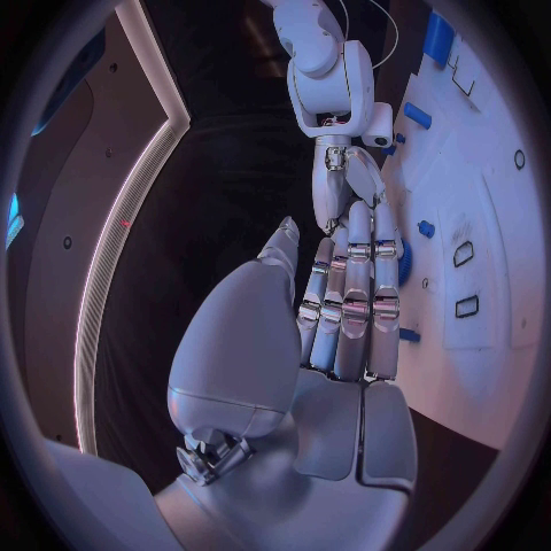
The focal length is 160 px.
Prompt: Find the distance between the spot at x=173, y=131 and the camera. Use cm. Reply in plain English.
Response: The distance between the lens and the spot at x=173, y=131 is 85.6 cm.

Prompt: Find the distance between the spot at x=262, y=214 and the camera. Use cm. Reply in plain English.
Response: The distance between the lens and the spot at x=262, y=214 is 72.5 cm.

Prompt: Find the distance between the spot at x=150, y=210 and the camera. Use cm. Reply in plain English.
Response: The distance between the lens and the spot at x=150, y=210 is 81.9 cm.

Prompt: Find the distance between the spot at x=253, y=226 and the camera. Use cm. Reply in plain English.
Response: The distance between the lens and the spot at x=253, y=226 is 71.8 cm.

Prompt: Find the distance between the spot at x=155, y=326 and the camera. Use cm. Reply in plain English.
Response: The distance between the lens and the spot at x=155, y=326 is 68.2 cm.

